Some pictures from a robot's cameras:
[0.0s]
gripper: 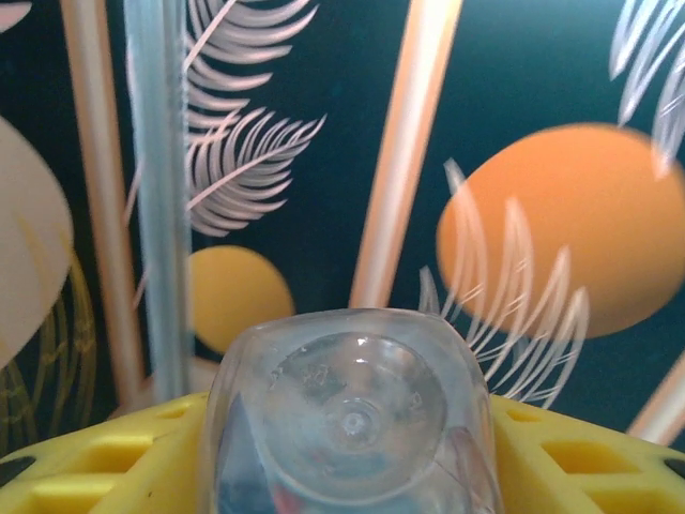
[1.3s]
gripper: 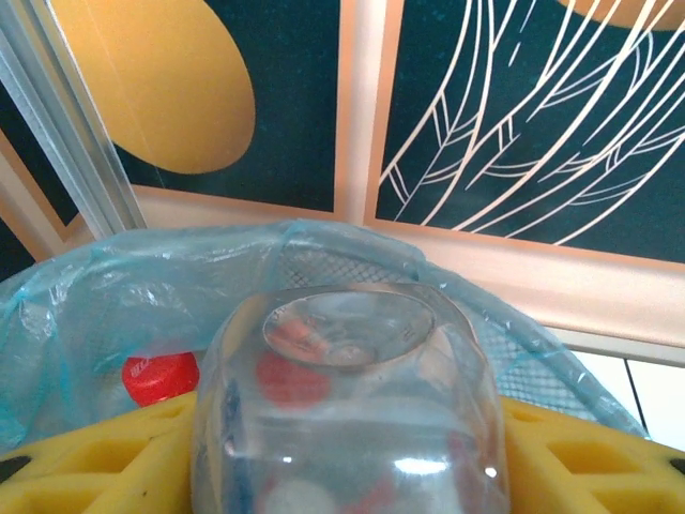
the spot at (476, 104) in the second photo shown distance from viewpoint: 31.5 centimeters
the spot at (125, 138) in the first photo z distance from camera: 43.0 centimeters
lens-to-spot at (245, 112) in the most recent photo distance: 35.4 centimeters
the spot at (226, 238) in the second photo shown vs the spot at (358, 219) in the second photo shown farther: the spot at (358, 219) in the second photo shown
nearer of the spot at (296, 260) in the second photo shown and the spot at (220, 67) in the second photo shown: the spot at (296, 260) in the second photo shown
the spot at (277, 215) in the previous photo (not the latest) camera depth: 48.5 centimeters
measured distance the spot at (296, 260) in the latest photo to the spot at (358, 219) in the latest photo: 26.7 centimeters
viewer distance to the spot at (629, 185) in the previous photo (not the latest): 37.5 centimeters
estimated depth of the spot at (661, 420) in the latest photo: 41.3 centimeters
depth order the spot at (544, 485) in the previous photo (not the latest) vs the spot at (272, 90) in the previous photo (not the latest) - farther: the spot at (272, 90) in the previous photo (not the latest)
